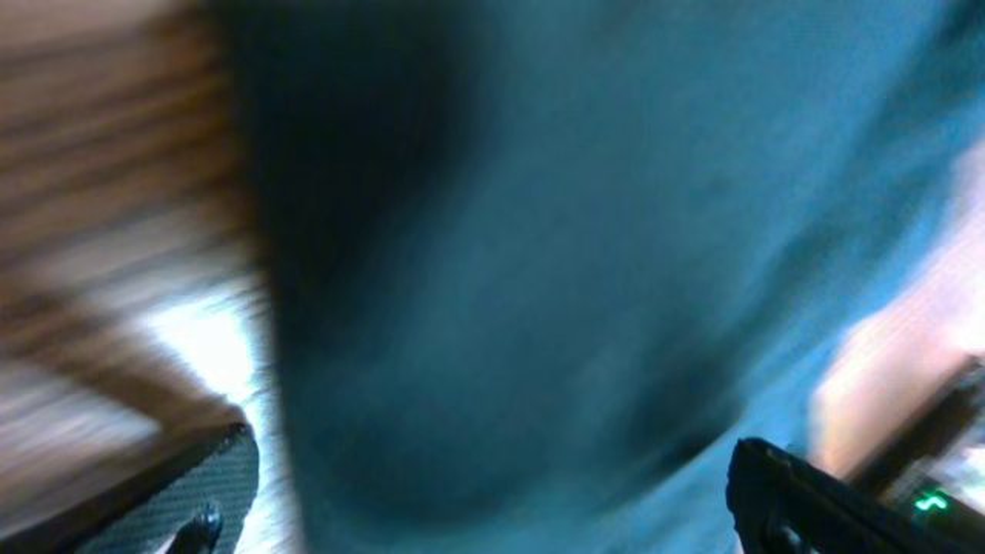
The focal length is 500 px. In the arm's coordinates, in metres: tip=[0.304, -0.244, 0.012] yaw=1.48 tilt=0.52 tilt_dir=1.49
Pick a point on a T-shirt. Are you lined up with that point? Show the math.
T-shirt: pixel (604, 193)
Where the gripper would land: (438, 386)
Gap right in the picture ≈ 0.043 m
Gap up in the picture ≈ 0.039 m
Picture right, in the arm's axes = (cos(yaw), sin(yaw)) = (cos(1.48), sin(1.48)) = (0.091, 0.996)
Picture up, in the arm's axes = (-sin(yaw), cos(yaw)) = (-0.996, 0.091)
Move = gap right * picture right + gap up * picture up = 0.043 * (0.091, 0.996) + 0.039 * (-0.996, 0.091) = (-0.035, 0.046) m
Target = tip + move = (0.304, -0.244) + (-0.035, 0.046) = (0.269, -0.198) m
Length of the move = sqrt((-0.035)^2 + 0.046^2) = 0.058 m
Lined up (within 0.02 m)? 0.058 >= 0.02, so no
